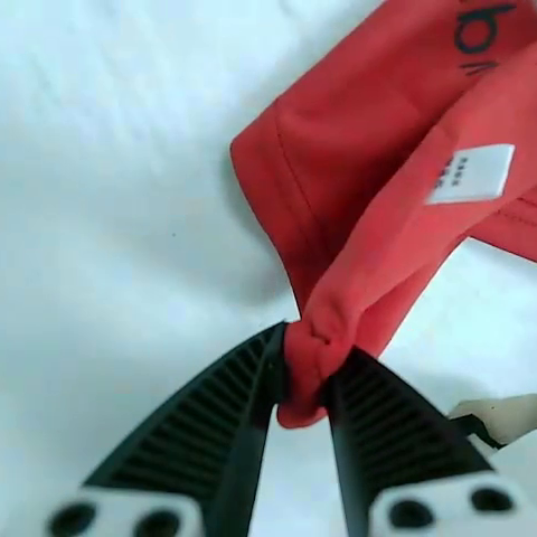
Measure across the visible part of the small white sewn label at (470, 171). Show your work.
True size ~ 1.4 cm
Edges: (469, 148), (472, 201)
Apparent size = sqrt((472 - 469)**2 + (201 - 148)**2) = 53 px
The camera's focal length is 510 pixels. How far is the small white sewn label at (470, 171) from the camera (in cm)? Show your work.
Distance = focal length * true size / apparent size = 510 * 1.4 / 53 = 13.5 cm
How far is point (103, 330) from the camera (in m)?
0.191
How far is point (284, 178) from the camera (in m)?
0.151
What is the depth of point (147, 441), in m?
0.089
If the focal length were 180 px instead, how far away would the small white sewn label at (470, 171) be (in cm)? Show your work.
Distance = focal length * true size / apparent size = 180 * 1.4 / 53 = 4.8 cm
